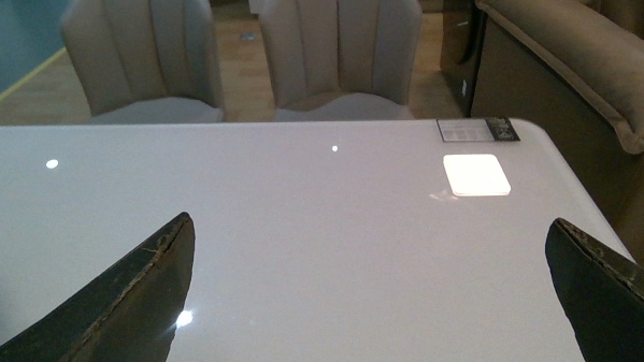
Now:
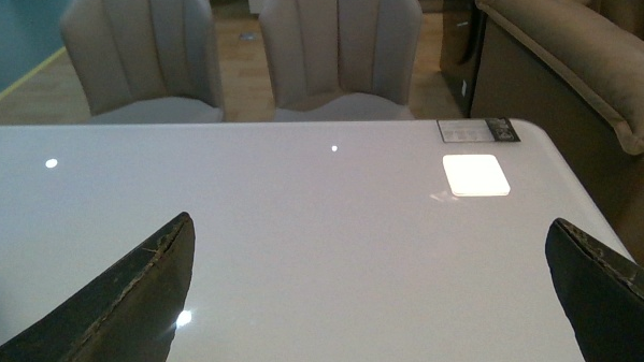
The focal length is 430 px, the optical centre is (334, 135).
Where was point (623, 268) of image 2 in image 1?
on the gripper
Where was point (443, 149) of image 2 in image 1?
[443, 149]
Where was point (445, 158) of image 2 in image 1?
[445, 158]
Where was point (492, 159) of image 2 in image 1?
[493, 159]
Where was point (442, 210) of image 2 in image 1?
[442, 209]
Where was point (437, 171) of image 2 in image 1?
[437, 170]
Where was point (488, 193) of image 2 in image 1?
[489, 193]
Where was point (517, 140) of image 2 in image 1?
[517, 139]
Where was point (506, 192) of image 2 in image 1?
[507, 192]
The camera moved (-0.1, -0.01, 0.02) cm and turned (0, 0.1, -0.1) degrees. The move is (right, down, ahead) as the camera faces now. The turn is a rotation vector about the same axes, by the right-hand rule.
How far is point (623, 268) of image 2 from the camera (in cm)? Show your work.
Same point in image 1: it moves with the camera, so can't triangulate
Depth ~ 8.0 cm
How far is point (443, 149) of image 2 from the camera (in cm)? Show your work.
Same point in image 1: (443, 149)
Lens distortion: small
Without the rotation = (443, 149) rotated by (0, -0.1, 0.1) degrees = (442, 149)
Disparity in x = 442 - 443 = -1 px, too small to triangulate
Depth ~ 76.1 cm
